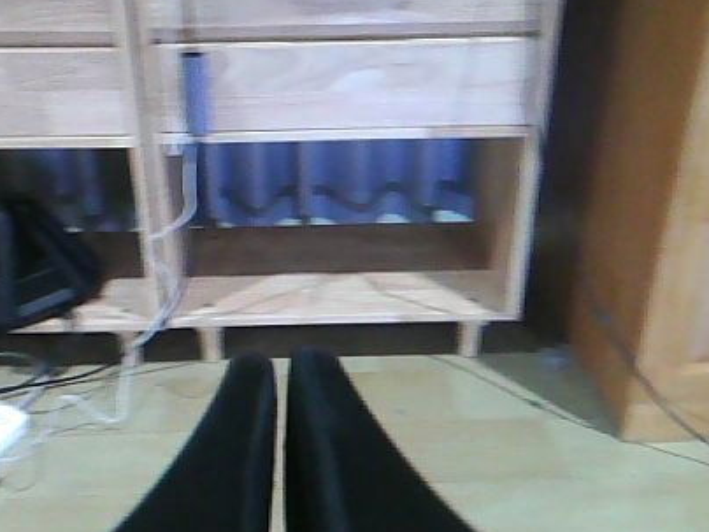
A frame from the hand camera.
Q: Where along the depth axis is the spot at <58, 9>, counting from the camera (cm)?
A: Somewhere near 112 cm.
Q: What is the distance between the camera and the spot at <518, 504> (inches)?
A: 51 in from the camera.
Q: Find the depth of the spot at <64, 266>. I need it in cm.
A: I'd estimate 142 cm.
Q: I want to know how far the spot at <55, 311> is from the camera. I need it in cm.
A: About 143 cm.
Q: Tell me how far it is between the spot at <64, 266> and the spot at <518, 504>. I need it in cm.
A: I get 80 cm.
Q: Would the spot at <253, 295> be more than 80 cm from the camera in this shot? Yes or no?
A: Yes.
